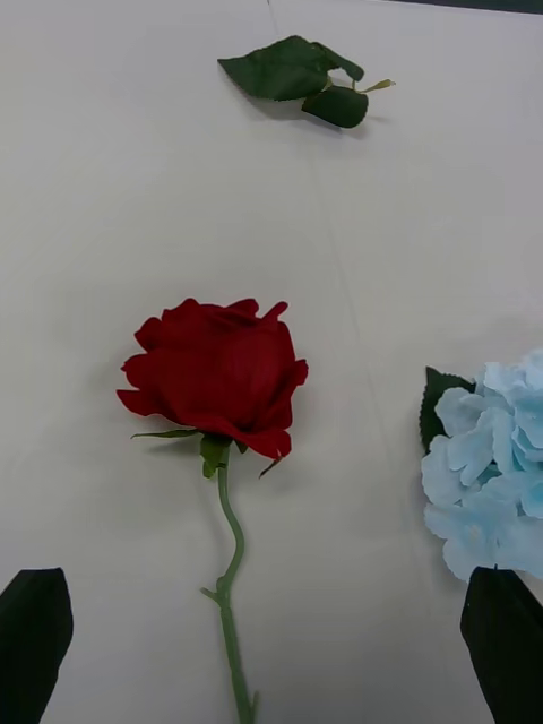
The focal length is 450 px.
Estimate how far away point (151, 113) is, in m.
0.279
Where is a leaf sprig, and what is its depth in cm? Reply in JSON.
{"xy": [294, 66], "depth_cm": 29.0}
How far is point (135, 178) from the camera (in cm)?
26.7
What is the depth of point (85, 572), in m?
0.215
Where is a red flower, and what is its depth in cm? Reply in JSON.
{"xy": [238, 373], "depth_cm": 19.9}
